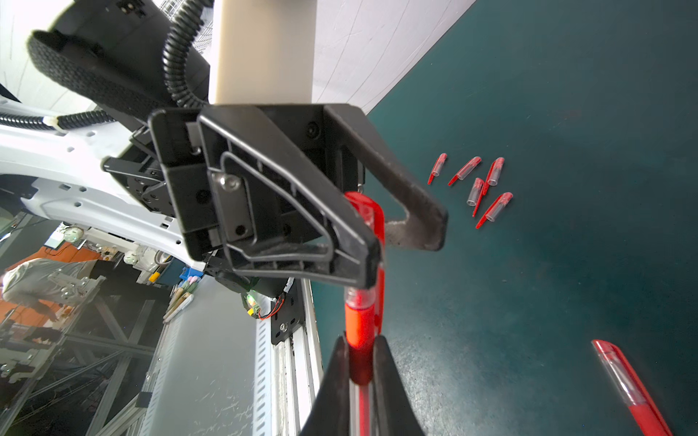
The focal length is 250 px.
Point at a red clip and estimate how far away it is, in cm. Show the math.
Pixel: (442, 158)
Edge pixels: (430, 184), (444, 153)
Size in the image = sqrt((444 - 430)**2 + (184 - 153)**2) = 34 px
True size ~ 4.9 cm
Depth = focal length * true size / size in the image = 250 * 4.9 / 34 = 36.0 cm
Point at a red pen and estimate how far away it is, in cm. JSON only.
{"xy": [636, 397], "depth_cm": 15.8}
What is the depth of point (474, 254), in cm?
27.4
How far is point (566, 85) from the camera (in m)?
0.314
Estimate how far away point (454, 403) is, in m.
0.216
